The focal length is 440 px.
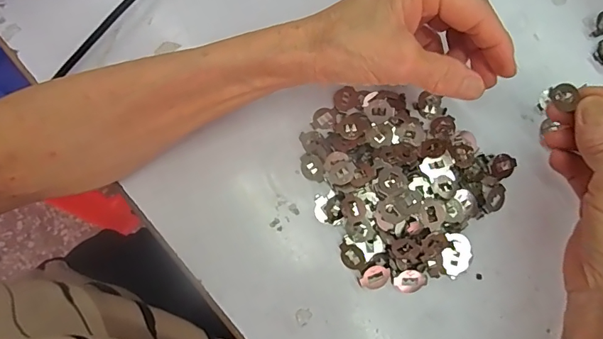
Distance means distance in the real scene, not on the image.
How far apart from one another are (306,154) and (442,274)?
11.7 centimetres

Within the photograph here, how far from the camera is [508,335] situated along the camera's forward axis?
0.269m

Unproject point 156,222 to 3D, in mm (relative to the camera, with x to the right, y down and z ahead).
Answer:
(-95, 34, 293)

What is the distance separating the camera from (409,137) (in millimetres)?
295

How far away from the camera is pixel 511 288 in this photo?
0.275m

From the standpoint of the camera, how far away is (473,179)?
0.289 meters

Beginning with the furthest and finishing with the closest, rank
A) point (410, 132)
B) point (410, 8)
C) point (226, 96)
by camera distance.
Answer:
1. point (410, 132)
2. point (226, 96)
3. point (410, 8)

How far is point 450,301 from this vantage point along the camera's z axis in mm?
275

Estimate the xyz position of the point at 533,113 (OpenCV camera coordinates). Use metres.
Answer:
(0.167, -0.040, 0.304)

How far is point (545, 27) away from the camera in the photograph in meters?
0.321

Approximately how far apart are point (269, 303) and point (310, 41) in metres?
0.162

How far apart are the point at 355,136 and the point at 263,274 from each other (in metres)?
0.109

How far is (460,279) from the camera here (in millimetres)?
277

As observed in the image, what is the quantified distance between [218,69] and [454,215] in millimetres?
170

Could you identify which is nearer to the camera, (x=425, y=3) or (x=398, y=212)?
(x=425, y=3)

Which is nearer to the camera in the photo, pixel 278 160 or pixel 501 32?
pixel 501 32

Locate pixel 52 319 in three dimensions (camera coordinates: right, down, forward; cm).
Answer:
(-17.1, 10.3, 31.5)

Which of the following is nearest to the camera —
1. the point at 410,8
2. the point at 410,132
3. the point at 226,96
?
the point at 410,8

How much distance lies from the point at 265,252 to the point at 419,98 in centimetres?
15.1

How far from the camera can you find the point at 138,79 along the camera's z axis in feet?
0.836

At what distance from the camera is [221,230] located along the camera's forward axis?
29.3cm

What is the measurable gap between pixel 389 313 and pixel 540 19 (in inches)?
9.74

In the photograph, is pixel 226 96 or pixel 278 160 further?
pixel 278 160
